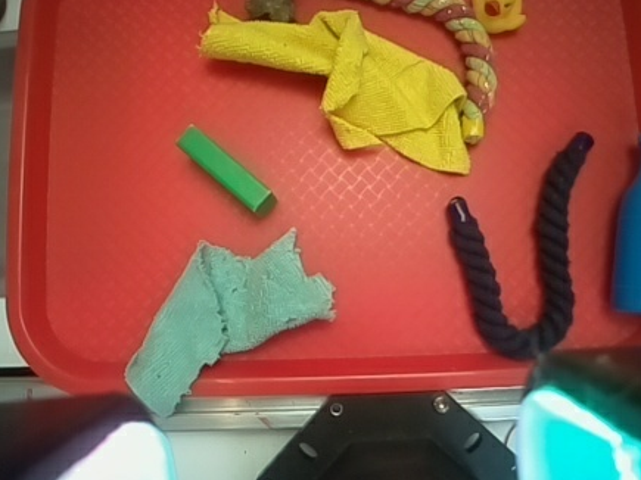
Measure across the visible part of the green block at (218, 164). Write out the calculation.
Actual span ≈ 6.7 cm
Edges: (184, 134), (270, 210)
Span in pixels = √((270 − 184)² + (210 − 134)²) = 115 px
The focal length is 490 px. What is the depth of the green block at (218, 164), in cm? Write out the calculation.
Distance from the camera = focal length × actual span / span in pixels = 490 × 6.7 / 115 = 28.5 cm
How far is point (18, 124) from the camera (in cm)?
28.2
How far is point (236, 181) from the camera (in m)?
0.277
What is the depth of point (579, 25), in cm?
30.8
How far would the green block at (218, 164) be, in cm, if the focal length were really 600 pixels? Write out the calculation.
Distance from the camera = focal length × actual span / span in pixels = 600 × 6.7 / 115 = 35.0 cm
